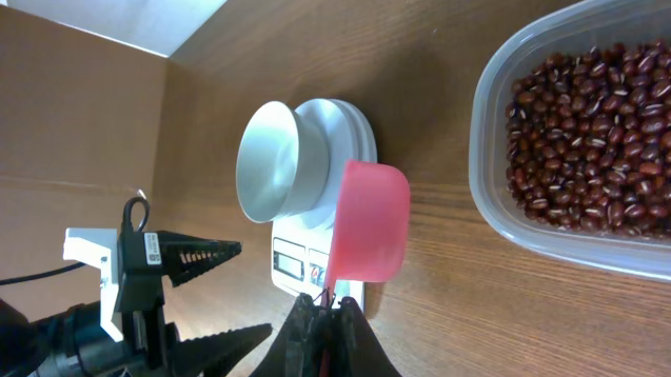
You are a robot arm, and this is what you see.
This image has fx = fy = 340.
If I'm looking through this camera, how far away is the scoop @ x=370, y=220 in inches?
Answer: 4.3 in
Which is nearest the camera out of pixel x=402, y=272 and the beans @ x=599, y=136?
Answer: the beans @ x=599, y=136
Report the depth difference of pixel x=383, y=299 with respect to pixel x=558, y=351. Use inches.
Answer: 4.2 in
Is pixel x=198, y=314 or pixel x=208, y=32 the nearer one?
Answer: pixel x=198, y=314
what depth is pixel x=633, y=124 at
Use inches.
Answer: 6.2 in
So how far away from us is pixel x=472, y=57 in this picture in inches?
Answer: 10.9 in
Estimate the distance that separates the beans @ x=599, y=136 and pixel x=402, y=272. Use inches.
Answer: 7.2 in
